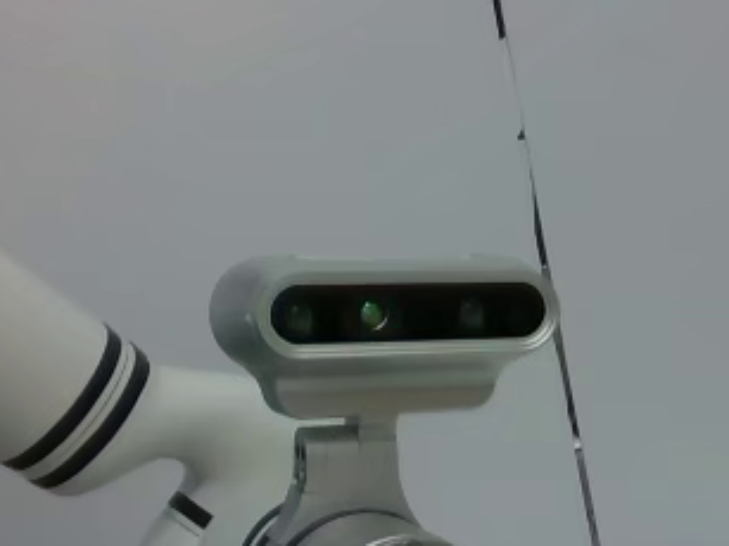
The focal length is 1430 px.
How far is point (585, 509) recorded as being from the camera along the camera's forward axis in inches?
32.62

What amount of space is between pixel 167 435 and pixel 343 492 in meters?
0.10

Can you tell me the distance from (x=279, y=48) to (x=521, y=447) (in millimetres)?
265

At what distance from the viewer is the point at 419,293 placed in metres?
0.39

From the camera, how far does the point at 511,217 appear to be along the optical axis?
0.82 meters

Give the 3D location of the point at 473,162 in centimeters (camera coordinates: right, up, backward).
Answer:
(6.2, 6.3, -82.3)

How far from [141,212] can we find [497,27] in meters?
0.23

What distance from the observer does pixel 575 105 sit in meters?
0.82

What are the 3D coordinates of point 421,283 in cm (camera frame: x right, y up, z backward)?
(1.5, -0.3, -39.0)

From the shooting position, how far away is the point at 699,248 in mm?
816

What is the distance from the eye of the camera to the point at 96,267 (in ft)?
2.75

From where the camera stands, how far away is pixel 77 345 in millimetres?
494

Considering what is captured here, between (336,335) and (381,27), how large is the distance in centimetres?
46.2

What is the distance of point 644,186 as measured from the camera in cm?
81.7

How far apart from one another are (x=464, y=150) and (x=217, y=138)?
138 millimetres

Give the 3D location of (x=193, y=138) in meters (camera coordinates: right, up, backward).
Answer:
(-0.094, 0.074, -0.832)

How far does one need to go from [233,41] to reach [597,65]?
203 millimetres

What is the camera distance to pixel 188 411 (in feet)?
1.66
